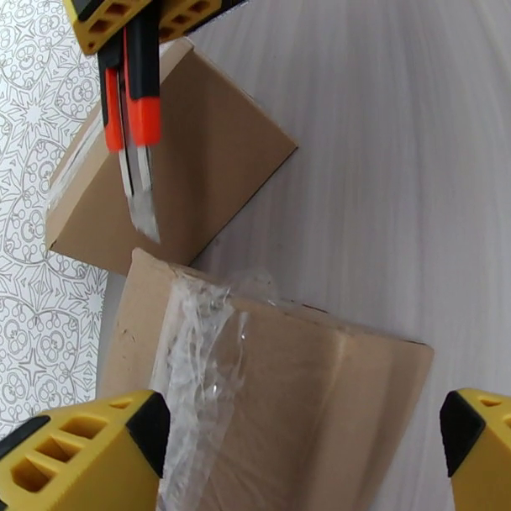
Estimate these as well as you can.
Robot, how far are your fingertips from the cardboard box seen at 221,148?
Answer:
0.265 m.
